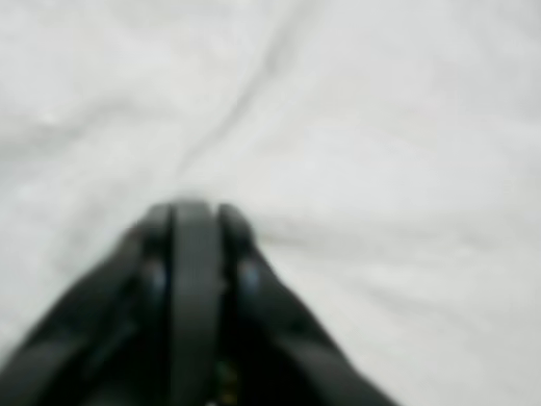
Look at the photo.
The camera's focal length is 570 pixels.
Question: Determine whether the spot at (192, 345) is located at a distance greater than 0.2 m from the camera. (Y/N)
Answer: N.

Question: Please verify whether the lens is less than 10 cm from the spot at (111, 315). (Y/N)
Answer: Y.

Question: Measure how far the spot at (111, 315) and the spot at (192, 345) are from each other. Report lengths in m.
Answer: Close to 0.017 m.

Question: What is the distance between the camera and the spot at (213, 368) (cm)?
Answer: 9.4 cm.

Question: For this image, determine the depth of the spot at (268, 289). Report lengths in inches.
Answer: Roughly 3.7 in from the viewpoint.

